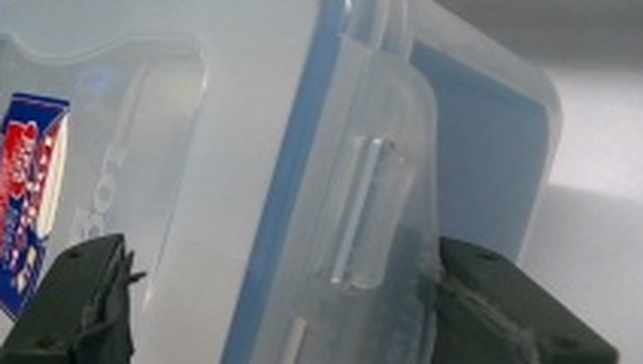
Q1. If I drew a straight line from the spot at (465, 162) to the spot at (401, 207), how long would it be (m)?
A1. 0.024 m

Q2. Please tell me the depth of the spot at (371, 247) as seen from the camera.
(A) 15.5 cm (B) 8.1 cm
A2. B

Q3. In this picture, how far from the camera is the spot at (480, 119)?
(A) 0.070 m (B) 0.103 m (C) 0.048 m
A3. B

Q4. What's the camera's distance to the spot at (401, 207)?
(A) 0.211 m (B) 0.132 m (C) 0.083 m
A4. C

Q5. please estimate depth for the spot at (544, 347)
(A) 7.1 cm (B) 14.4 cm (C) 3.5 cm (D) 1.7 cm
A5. A

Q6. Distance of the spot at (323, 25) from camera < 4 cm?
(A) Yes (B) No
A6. B

